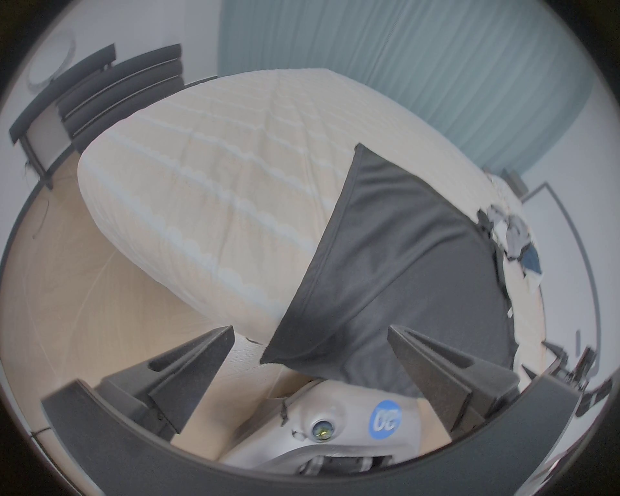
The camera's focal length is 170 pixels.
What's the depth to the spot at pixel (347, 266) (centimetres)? About 18.7 centimetres.
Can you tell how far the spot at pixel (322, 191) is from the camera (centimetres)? Depth: 23.1 centimetres.
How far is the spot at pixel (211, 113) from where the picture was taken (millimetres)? Around 259 millimetres.
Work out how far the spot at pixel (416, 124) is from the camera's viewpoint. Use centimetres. It's about 64.6 centimetres away.
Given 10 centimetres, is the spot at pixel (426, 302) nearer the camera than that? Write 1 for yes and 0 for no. 0
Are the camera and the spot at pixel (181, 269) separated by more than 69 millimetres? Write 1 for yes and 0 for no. 1
